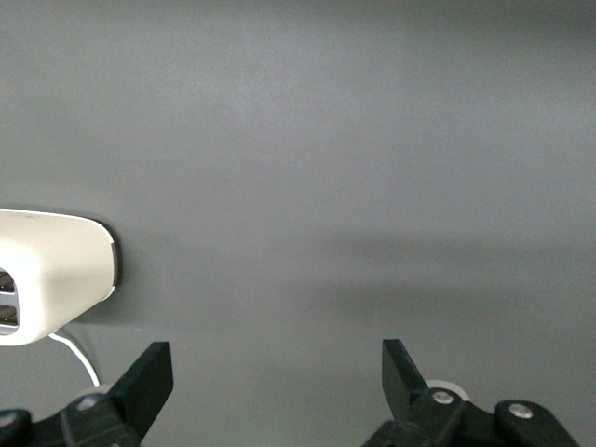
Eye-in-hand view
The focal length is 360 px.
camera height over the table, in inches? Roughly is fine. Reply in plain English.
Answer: The camera is at 20 inches.
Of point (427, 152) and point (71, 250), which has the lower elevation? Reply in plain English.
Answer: It's point (427, 152).
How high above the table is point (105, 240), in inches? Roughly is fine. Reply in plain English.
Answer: It's 1 inch up.
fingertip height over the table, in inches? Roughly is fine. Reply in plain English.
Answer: I'd estimate 15 inches.
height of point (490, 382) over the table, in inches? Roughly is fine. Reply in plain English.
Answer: It's 0 inches up.
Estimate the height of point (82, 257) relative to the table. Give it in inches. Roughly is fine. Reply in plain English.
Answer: Its height is 3 inches.
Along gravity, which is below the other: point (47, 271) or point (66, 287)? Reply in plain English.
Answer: It's point (66, 287).
